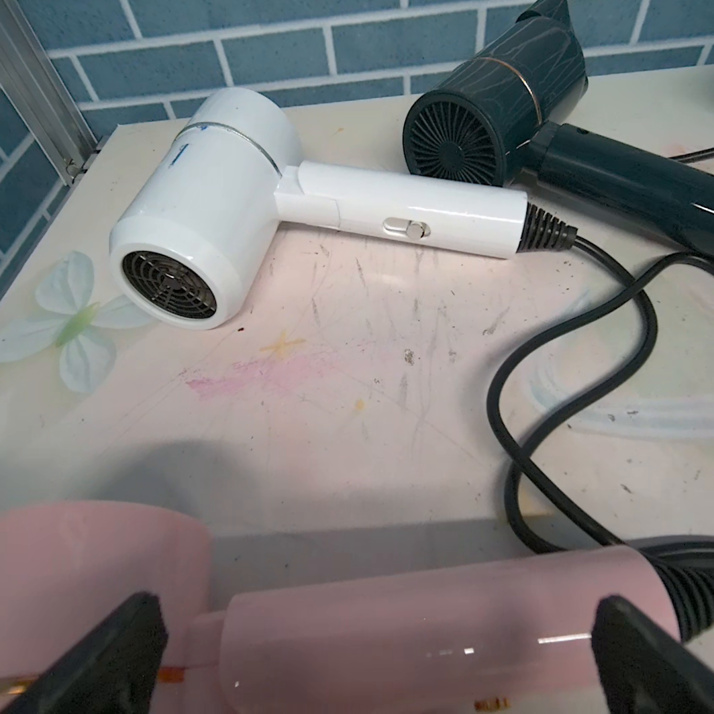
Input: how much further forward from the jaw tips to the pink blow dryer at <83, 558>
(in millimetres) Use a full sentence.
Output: Counting only the direction the gripper points, the pink blow dryer at <83, 558> is ahead of the jaw tips by 19 mm.
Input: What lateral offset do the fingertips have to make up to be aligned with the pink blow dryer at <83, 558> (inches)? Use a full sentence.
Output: The lateral move that lines the hand up with the pink blow dryer at <83, 558> is 3.0 in to the left.
